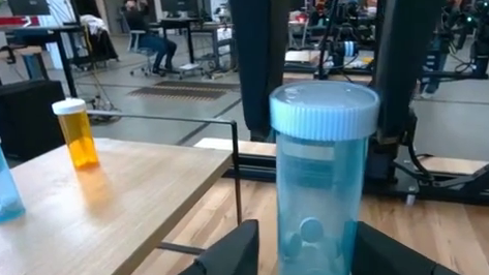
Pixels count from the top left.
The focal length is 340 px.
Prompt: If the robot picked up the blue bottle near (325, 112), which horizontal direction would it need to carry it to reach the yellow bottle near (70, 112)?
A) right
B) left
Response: B

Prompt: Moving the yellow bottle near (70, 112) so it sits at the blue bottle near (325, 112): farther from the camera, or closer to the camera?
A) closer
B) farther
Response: A

